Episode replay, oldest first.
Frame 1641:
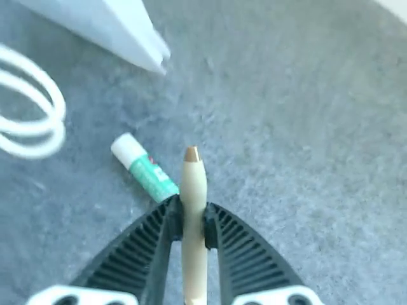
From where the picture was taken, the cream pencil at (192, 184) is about 12.1 cm away.
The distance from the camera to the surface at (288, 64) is 30.1 cm.
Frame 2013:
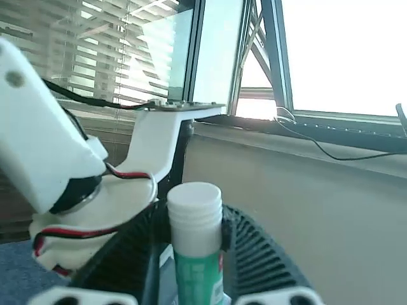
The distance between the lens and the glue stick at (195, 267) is 11.6 cm.
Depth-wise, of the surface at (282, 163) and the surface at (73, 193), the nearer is the surface at (73, 193).
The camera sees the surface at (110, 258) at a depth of 8.8 cm.
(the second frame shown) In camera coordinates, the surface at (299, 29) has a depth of 97.2 cm.
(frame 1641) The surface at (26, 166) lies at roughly 21.5 cm from the camera.
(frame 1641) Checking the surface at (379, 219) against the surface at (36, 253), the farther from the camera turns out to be the surface at (379, 219).
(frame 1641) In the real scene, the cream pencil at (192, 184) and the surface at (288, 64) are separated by 22.8 cm, point to point.
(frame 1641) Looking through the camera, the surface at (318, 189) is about 26.3 cm away.
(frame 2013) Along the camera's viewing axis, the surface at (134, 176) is 14.9 cm out.
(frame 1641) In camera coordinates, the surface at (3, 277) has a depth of 19.0 cm.
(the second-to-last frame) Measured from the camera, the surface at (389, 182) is 28.3 cm away.
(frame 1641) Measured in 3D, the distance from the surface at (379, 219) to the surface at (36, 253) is 28.7 cm.
